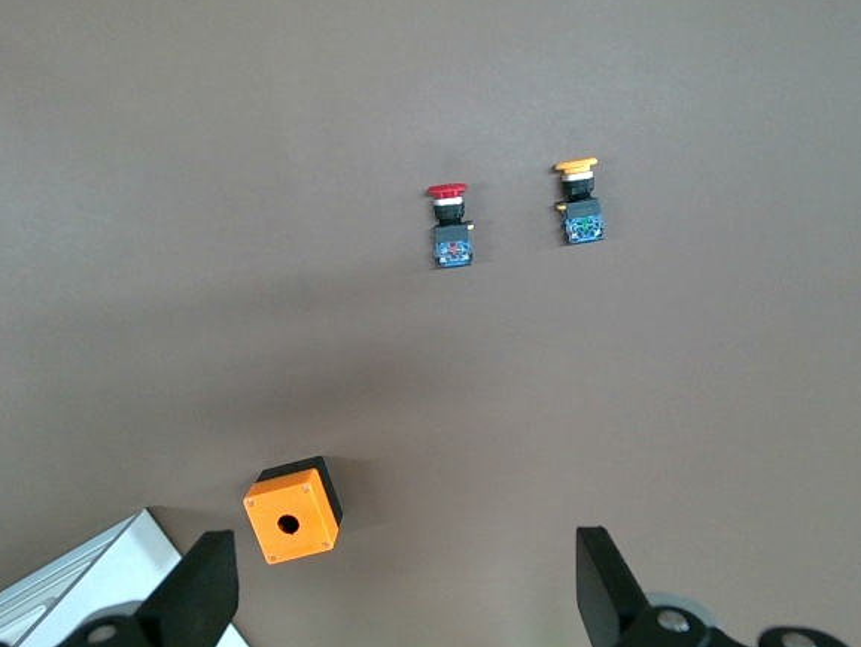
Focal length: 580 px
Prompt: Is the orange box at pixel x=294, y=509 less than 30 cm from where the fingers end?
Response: Nope

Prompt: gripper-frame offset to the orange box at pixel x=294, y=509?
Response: Left 135 mm, then down 166 mm, then forward 394 mm

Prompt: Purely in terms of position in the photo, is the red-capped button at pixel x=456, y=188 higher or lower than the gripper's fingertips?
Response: Higher

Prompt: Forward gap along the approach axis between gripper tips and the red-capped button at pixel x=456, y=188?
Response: 392 mm

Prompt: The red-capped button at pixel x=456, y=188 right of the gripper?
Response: Yep

